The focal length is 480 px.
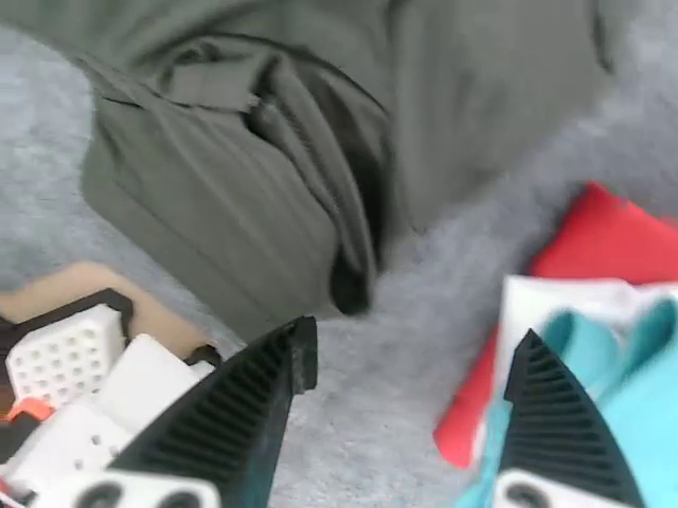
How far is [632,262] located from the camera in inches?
7.33

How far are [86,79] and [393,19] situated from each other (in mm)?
119

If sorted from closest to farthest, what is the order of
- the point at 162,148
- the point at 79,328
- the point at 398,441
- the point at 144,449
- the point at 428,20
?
the point at 144,449, the point at 428,20, the point at 162,148, the point at 79,328, the point at 398,441

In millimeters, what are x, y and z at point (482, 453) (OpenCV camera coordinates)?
(55, 82, 198)

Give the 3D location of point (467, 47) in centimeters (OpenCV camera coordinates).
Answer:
(4.3, -7.6, 17.5)

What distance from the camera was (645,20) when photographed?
168 millimetres

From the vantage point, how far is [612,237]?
18.4 cm

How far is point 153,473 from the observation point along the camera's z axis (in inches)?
3.04

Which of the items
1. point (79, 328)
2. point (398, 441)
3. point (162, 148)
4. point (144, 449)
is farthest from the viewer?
point (398, 441)

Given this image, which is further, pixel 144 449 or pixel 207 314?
pixel 207 314

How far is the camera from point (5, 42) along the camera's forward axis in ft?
0.59

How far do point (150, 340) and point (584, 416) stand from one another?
0.17m

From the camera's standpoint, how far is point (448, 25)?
0.17 metres

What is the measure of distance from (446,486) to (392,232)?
16.6 cm

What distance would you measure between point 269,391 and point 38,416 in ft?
0.65

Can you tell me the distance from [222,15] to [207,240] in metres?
0.09

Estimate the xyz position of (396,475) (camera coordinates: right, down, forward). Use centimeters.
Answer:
(2.7, 12.7, 27.4)

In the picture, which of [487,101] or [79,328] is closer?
[487,101]

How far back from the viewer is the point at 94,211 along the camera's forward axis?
20.0 centimetres

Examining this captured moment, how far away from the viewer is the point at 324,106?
0.18m

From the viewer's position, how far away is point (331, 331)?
23.2 cm

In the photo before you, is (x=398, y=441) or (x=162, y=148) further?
(x=398, y=441)

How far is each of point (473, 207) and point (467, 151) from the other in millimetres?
24
